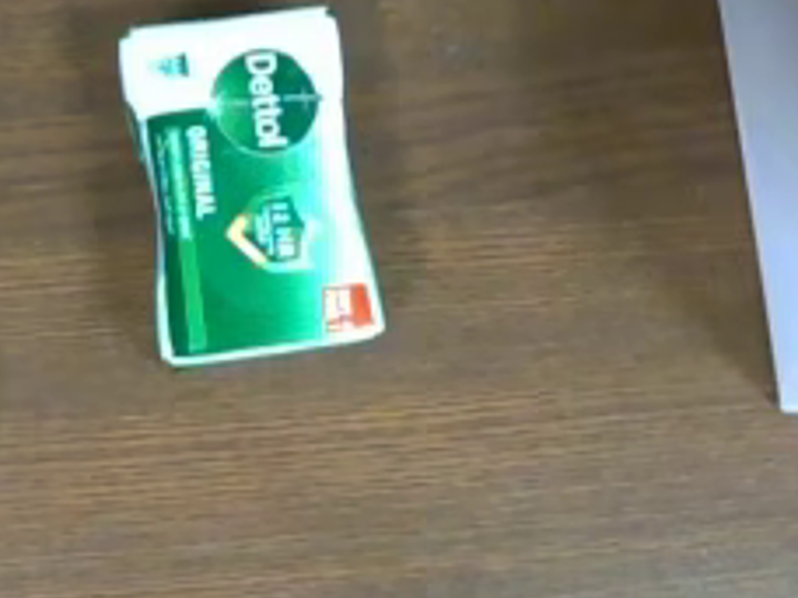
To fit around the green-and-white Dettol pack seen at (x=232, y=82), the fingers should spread 1.9 inches.
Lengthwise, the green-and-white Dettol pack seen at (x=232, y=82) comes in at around 3.3 inches.
